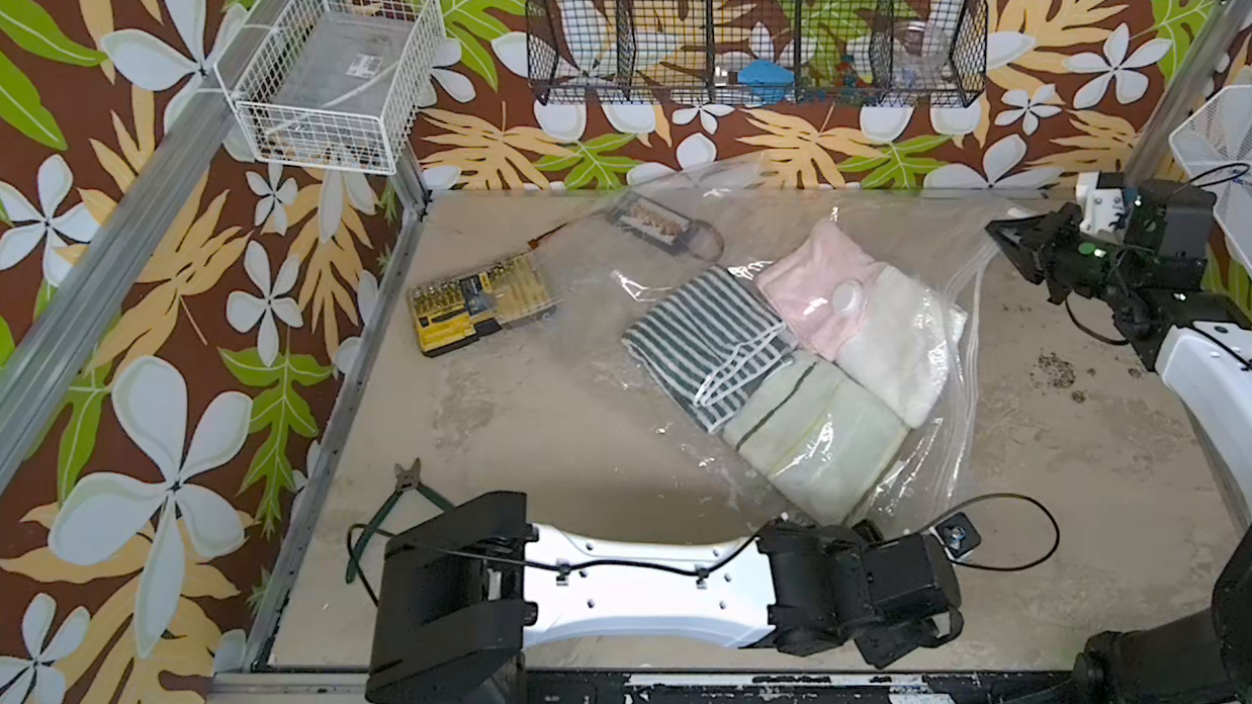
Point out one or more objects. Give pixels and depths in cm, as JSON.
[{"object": "white wire basket", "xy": [322, 61], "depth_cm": 89.0}, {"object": "black wire basket", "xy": [637, 23], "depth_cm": 99.4}]
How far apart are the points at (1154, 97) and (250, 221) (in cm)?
124.0
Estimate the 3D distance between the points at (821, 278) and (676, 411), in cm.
29.0
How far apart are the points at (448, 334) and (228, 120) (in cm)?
37.9
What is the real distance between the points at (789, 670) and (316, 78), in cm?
85.6
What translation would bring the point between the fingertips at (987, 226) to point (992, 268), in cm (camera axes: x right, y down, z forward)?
-0.1, 4.8, -1.9
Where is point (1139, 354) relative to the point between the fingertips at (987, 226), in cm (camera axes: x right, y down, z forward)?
6.5, 12.3, -19.6
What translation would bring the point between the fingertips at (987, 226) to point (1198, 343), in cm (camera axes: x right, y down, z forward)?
7.5, 10.7, -26.3
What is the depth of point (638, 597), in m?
0.465
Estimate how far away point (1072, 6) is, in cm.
100.2
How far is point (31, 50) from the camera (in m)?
0.572
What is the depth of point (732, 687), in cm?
78.6
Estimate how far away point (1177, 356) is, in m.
0.594
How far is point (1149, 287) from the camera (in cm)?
66.5
